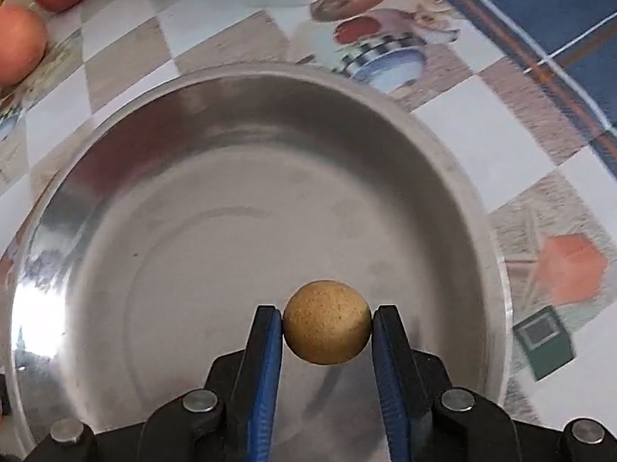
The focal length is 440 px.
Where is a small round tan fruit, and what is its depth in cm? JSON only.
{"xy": [327, 323], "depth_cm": 11.5}
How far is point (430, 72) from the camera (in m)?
0.205
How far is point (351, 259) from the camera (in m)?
0.182
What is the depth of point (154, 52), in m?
0.263
